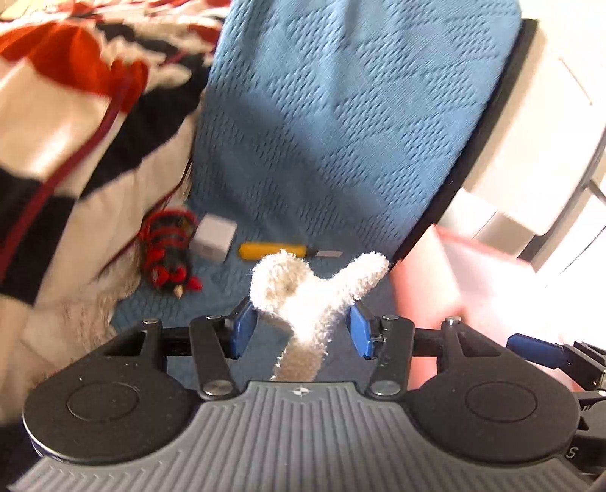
| the spot at pixel [406, 265] z-depth | 17.0 inches |
| spatial distance the spot at pixel [468, 39] to the spot at pixel [405, 6] | 3.7 inches |
| the spot at pixel [530, 262]–the spot at pixel [406, 265] distance | 13.5 inches |
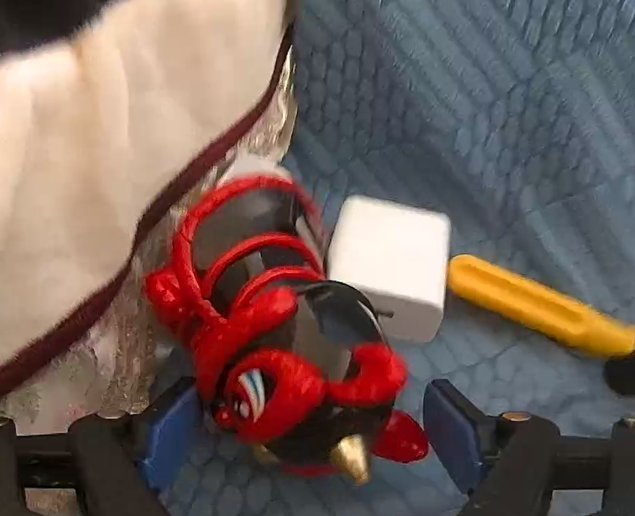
| the spot at pixel [606, 510] z-depth | 2.5 inches |
| spatial distance the spot at pixel [232, 392] to the spot at pixel [192, 244] | 2.0 inches |
| the spot at pixel [606, 510]–the spot at pixel [400, 71] distance | 8.3 inches |
